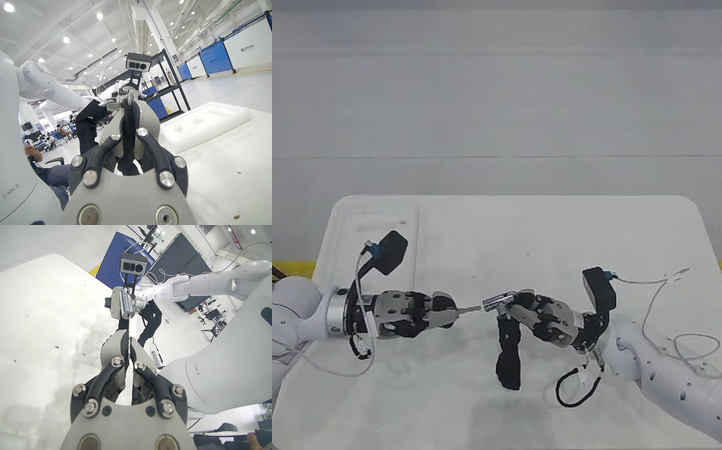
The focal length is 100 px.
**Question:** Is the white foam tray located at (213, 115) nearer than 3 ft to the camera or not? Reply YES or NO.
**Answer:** YES

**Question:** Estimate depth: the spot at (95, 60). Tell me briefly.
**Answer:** 16.8 ft.

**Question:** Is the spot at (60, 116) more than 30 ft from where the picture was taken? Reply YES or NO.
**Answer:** NO

